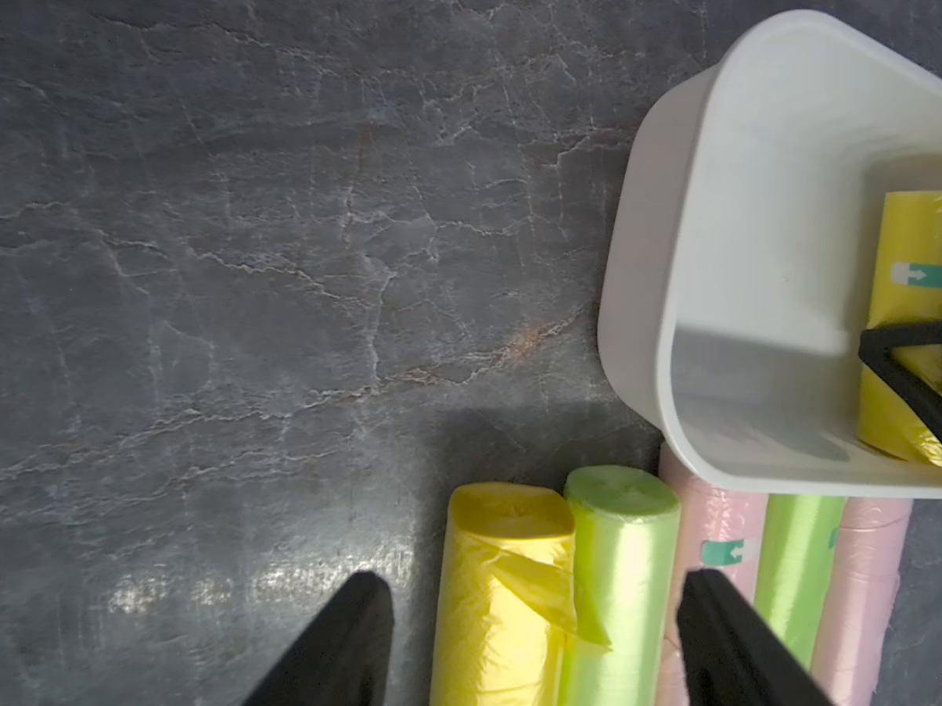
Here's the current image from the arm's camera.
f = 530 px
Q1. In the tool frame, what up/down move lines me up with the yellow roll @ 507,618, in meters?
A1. Down: 0.091 meters.

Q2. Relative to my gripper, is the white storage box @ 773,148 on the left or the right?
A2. Right.

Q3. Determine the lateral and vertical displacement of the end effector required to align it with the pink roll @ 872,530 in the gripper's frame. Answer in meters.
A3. Right: 0.179 meters / down: 0.134 meters.

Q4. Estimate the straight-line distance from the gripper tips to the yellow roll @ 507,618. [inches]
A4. 4.2 inches.

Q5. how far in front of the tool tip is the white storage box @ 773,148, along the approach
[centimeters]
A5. 20.2 centimeters.

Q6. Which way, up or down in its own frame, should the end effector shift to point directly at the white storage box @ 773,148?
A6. Up.

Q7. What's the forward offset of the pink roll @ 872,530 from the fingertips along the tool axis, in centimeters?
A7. 13.1 centimeters.

